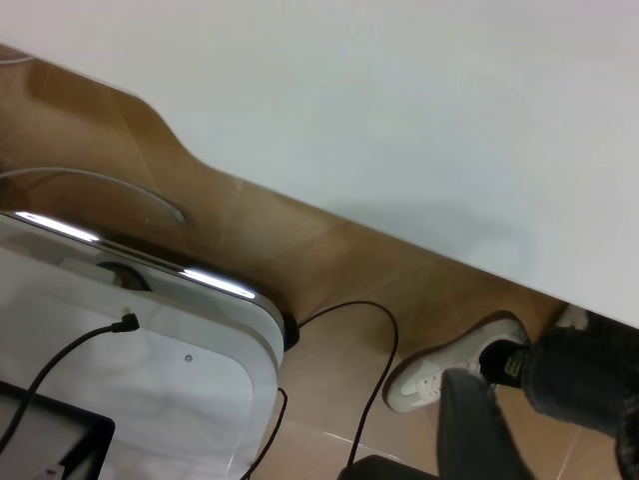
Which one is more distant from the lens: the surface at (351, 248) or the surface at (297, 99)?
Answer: the surface at (351, 248)
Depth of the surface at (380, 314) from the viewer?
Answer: 108.8cm
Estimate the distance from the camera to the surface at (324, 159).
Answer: 39.0cm
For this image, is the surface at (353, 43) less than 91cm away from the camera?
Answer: yes
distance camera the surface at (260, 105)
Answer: 38.5cm
